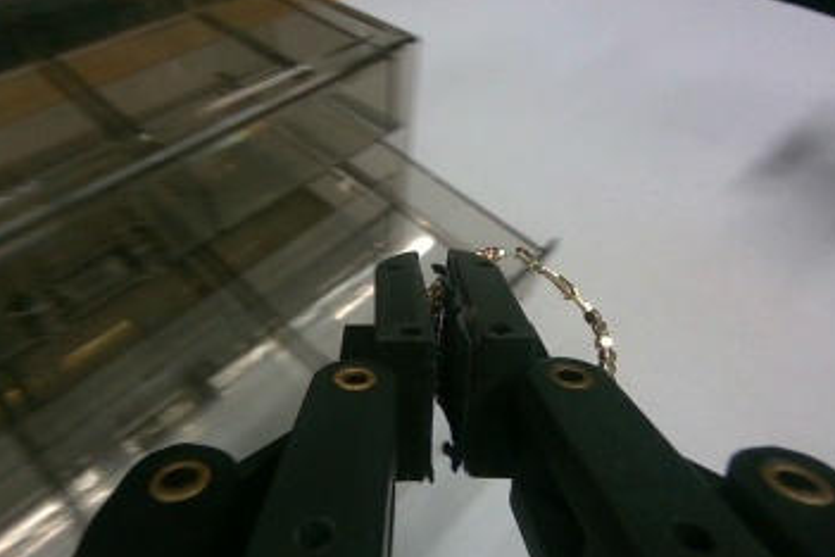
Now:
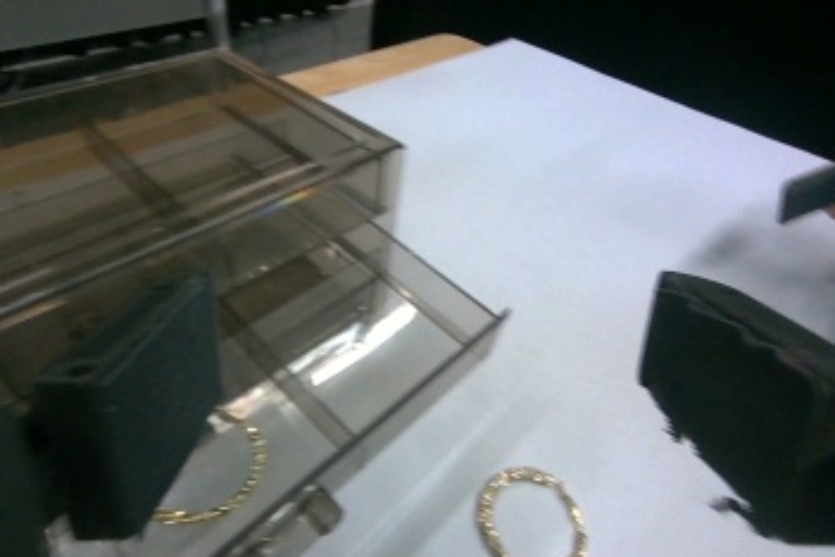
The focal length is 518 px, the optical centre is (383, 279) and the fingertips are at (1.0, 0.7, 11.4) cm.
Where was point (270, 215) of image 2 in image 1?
[254, 138]
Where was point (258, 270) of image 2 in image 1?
[248, 208]
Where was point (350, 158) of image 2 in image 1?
[350, 58]
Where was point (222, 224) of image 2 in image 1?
[193, 149]
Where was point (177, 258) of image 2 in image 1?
[143, 193]
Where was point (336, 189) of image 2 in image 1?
[336, 101]
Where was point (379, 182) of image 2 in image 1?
[389, 89]
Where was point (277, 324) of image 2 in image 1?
[276, 271]
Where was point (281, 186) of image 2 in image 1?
[262, 98]
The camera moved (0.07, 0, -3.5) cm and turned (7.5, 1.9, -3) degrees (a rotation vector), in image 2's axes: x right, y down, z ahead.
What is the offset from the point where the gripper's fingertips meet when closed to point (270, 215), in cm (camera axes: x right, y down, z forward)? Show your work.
In image 1: (254, 138)
Lens distortion: small
Corrected for the turn = (254, 138) rotated by (-7.5, -1.9, 3) degrees = (245, 201)
Parallax in x = 245 - 270 = -25 px
Pixels from centre = 245 - 383 = -138 px
Depth = (focal length * move right - pixels from centre * move ahead) / parallax = (518 * 0.07 - (-138) * (-3.5)) / (-25) = (36.26 - 483) / (-25) = -446.74 / (-25) = 17.9 cm
Right of the camera = (x - centre x) * depth / focal length = (270 - 383) * 17.9 / 518 = -3.9 cm
Down from the camera = (y - centre y) * depth / focal length = (215 - 279) * 17.9 / 518 = -2.2 cm
From the fingertips = (right, down, depth) - fingertips = (-3.9, -2.2, 17.9) - (1.0, 0.7, 11.4) = (-4.9, -2.9, 6.5) cm
Between the fingers? no
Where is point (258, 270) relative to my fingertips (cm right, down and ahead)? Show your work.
In image 1: (248, 208)
Lens distortion: small
Corrected for the turn = (248, 208) rotated by (-7.5, -1.9, 3) degrees = (233, 269)
Parallax in x = 233 - 258 = -25 px
Pixels from centre = 233 - 383 = -150 px
Depth = (focal length * move right - pixels from centre * move ahead) / parallax = (518 * 0.07 - (-150) * (-3.5)) / (-25) = (36.26 - 525) / (-25) = -488.74 / (-25) = 19.5 cm
Right of the camera = (x - centre x) * depth / focal length = (258 - 383) * 19.5 / 518 = -4.7 cm
Down from the camera = (y - centre y) * depth / focal length = (270 - 279) * 19.5 / 518 = -0.3 cm
From the fingertips = (right, down, depth) - fingertips = (-4.7, -0.3, 19.5) - (1.0, 0.7, 11.4) = (-5.7, -1.0, 8.1) cm
Between the fingers? no
